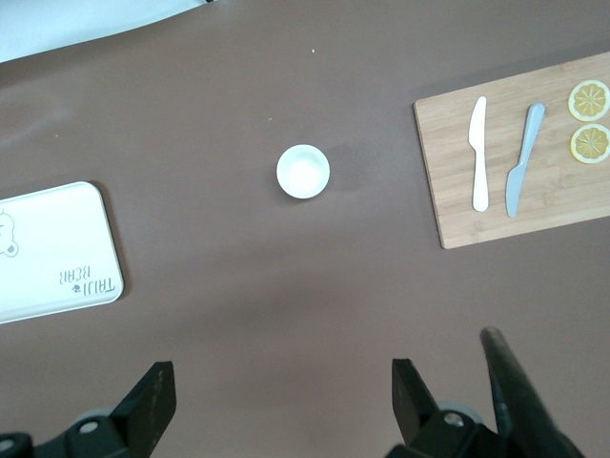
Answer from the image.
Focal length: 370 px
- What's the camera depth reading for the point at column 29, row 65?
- ~63.6 cm
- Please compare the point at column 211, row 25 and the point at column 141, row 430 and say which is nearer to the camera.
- The point at column 141, row 430
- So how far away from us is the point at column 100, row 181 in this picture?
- ~64.6 cm
